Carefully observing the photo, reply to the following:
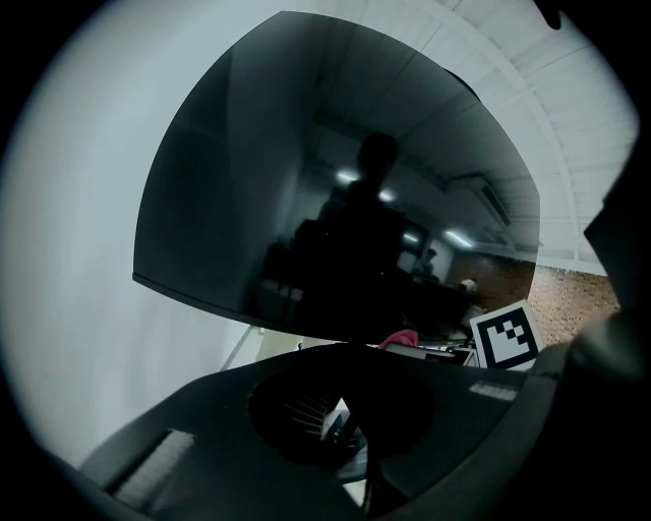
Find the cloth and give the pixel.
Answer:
(400,338)

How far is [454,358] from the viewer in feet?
0.378

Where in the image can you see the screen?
(336,203)
